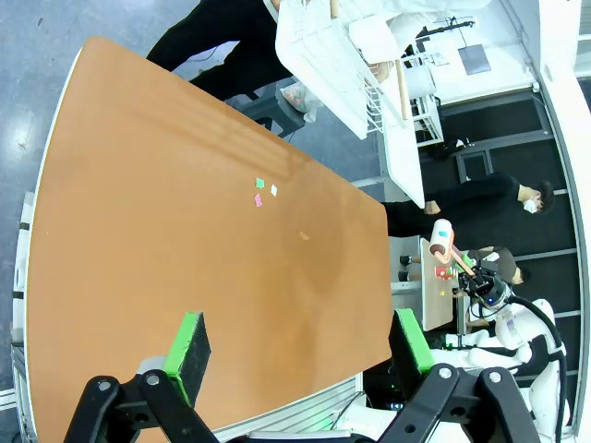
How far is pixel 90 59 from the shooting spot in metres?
0.38

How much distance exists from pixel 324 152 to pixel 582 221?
2629 mm

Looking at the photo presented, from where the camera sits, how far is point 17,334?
72.5 cm

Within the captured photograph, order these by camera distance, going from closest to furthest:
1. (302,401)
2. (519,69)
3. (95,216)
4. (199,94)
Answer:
(95,216) < (199,94) < (302,401) < (519,69)

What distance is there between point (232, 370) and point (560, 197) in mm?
3631

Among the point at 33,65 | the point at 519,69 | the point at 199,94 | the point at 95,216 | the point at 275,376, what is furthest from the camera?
the point at 519,69

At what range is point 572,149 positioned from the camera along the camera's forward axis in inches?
99.38

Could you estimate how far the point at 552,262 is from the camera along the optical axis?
8.715ft

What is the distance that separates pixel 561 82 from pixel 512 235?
1.89m

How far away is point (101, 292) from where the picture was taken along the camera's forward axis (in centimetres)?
36.9

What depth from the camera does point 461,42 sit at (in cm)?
335.1

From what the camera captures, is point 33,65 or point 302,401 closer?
point 302,401

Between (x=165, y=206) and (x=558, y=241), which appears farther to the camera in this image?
(x=558, y=241)

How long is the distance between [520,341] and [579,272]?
2.79 metres

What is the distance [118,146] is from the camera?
415 millimetres

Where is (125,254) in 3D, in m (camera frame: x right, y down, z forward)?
(-0.227, 0.037, 0.407)

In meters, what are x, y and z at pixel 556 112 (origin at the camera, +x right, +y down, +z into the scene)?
(2.814, -1.233, 2.668)

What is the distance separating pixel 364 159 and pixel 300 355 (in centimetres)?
279.6

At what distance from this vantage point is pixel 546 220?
2.76 meters

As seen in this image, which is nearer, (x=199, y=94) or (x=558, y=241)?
(x=199, y=94)

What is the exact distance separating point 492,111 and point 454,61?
2.535 ft

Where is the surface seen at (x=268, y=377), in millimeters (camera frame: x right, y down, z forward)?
(-52, 293, 602)

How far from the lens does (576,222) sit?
251.9 centimetres
